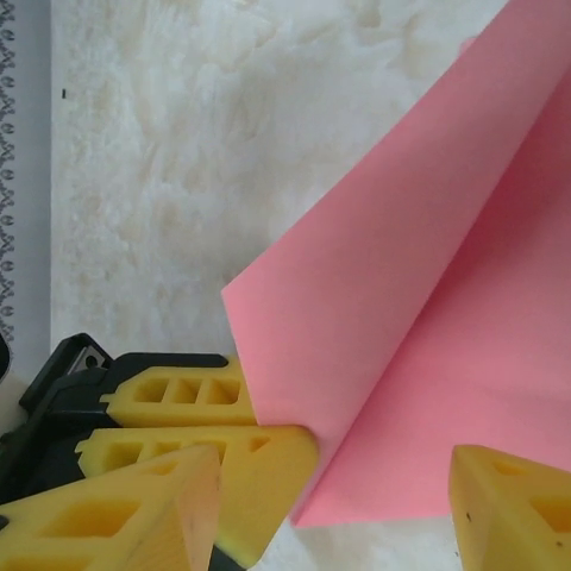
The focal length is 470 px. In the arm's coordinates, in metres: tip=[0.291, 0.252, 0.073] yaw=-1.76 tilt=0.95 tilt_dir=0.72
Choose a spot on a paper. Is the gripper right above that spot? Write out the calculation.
Paper: pixel (556, 347)
Where the gripper would land: (497, 421)
Gap right in the image ≈ 0.018 m
Gap up in the image ≈ 0.022 m
Image right, in the arm's axes = (cos(yaw), sin(yaw)) = (cos(-1.76), sin(-1.76)) = (-0.188, -0.982)
Image up, in the arm's axes = (-sin(yaw), cos(yaw)) = (0.982, -0.188)
Move = gap right * image right + gap up * image up = 0.018 * (-0.188, -0.982) + 0.022 * (0.982, -0.188) = (0.018, -0.022) m
Target = tip + move = (0.291, 0.252) + (0.018, -0.022) = (0.309, 0.230) m
Length of the move = sqrt(0.018^2 + (-0.022)^2) = 0.028 m
Lined up (within 0.02 m)? 0.028 >= 0.02, so no
